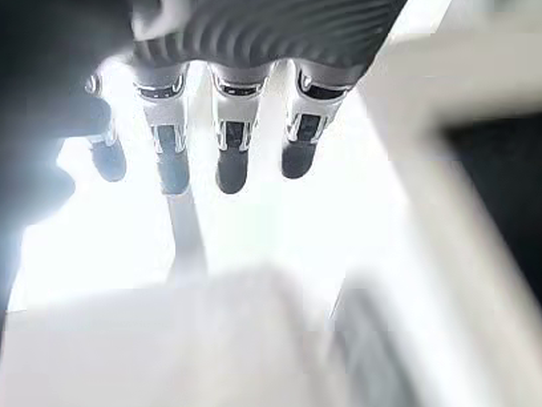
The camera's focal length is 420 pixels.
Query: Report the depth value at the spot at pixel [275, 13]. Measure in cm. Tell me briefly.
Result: 8.0 centimeters, roughly.
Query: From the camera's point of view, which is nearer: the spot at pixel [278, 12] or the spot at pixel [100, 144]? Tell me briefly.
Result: The spot at pixel [278, 12], I think.
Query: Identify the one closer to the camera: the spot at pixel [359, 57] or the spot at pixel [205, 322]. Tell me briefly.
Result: The spot at pixel [359, 57].
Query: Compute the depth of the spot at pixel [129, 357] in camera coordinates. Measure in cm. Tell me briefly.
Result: Around 77.4 centimeters.
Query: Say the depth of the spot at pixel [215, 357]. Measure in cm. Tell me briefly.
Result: 78.9 centimeters.
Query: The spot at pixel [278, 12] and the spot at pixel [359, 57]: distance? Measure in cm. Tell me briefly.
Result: Approximately 2.7 centimeters.
